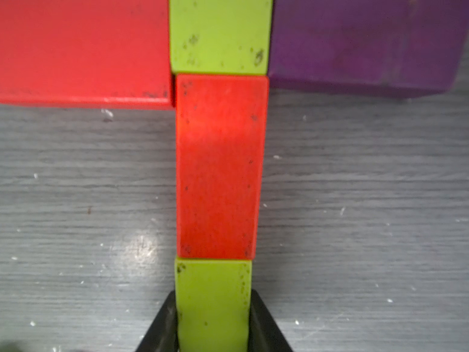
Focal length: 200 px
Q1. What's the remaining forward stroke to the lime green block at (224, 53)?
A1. 0.2 in

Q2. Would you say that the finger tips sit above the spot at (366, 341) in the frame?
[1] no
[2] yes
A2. [2]

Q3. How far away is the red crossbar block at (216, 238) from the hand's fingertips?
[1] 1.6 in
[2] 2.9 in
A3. [1]

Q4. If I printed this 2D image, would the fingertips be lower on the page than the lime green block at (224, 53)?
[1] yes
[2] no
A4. [1]

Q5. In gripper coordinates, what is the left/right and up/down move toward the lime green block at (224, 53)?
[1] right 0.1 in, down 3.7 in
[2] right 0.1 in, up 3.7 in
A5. [2]

